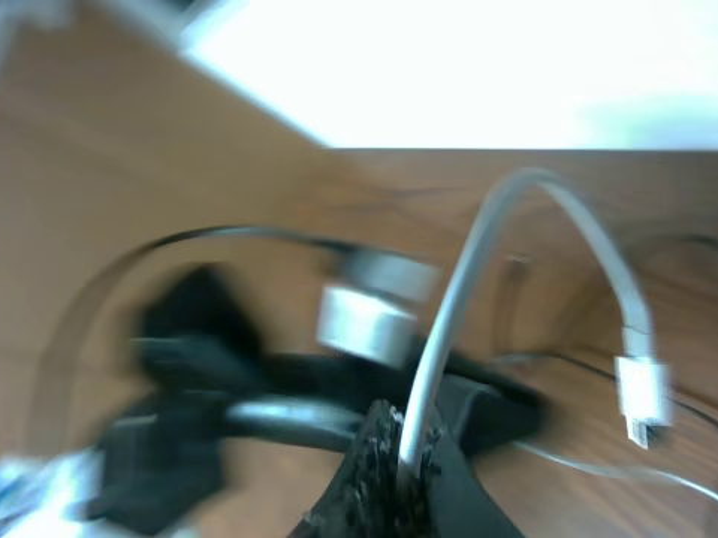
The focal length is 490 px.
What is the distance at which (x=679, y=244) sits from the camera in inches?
17.32

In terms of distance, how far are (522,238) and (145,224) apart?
2.296 feet

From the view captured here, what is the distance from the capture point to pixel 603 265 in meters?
0.494

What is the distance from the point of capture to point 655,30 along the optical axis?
1.101 ft

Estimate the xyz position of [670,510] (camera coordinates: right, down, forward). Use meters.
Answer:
(0.250, 0.193, 0.370)

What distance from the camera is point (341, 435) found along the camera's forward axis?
0.869 feet

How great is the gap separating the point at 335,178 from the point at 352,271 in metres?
0.865

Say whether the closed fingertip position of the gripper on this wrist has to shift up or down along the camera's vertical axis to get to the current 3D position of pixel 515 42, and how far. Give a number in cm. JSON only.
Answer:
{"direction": "up", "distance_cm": 24.2}

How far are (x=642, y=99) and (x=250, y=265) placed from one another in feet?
2.689

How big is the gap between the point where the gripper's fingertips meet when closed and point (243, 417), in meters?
0.193

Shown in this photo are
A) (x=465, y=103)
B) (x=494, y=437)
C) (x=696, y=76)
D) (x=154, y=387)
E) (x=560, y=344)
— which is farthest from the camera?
(x=465, y=103)

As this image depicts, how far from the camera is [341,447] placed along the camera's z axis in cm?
26.7

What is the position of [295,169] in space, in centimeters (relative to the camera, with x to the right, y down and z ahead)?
(-13.5, -21.5, 105.8)

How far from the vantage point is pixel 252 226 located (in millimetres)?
1044

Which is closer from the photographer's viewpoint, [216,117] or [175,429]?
[175,429]

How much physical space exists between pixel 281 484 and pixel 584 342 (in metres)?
0.548

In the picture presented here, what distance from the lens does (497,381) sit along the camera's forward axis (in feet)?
0.829

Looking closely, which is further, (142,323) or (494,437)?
(142,323)

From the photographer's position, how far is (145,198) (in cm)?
92.9

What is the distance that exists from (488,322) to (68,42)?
0.792m

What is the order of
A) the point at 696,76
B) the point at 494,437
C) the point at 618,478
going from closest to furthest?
1. the point at 494,437
2. the point at 696,76
3. the point at 618,478

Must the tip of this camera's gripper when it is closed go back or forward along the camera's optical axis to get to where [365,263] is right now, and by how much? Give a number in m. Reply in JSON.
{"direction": "forward", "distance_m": 0.140}

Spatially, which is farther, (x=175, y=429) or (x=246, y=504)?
(x=246, y=504)

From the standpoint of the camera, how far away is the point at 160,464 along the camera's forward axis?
11.03 inches

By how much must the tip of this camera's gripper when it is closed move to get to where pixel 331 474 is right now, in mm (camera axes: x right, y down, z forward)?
(-45, 266, 617)

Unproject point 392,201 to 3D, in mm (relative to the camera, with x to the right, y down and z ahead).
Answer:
(61, -120, 858)

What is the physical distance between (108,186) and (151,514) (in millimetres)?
757
